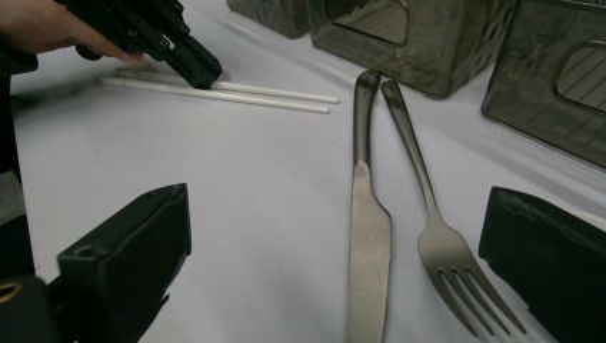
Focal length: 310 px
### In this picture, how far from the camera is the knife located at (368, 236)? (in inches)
The depth is 6.2 inches.

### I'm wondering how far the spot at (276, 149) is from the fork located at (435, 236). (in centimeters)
About 11.4 centimeters.

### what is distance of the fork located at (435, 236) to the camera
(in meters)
Close to 0.153 meters.

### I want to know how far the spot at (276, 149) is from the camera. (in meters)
Looks like 0.214 meters.

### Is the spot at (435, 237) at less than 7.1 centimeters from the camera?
no

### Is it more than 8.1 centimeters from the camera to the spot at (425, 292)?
yes

